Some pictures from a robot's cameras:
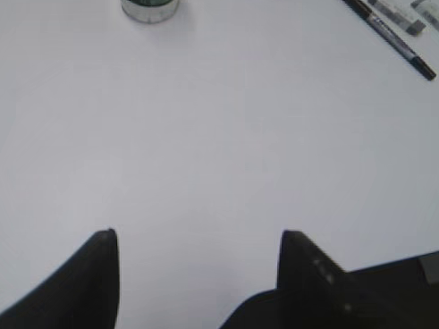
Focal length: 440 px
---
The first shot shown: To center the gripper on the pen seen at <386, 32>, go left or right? right
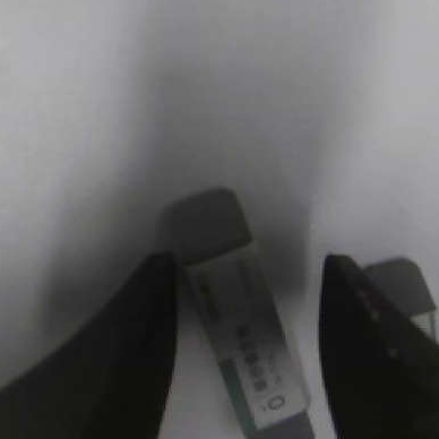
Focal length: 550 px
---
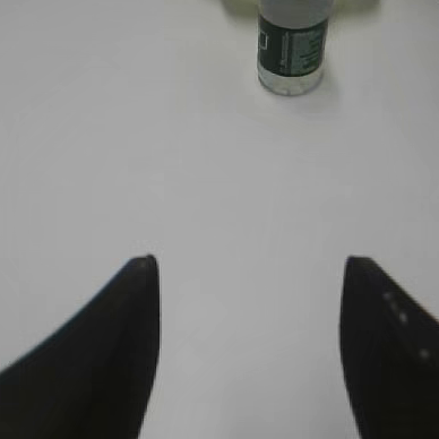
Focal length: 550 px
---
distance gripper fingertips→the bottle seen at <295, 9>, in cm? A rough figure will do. 34
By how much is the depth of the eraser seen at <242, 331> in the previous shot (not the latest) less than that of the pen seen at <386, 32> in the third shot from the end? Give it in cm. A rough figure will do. 34
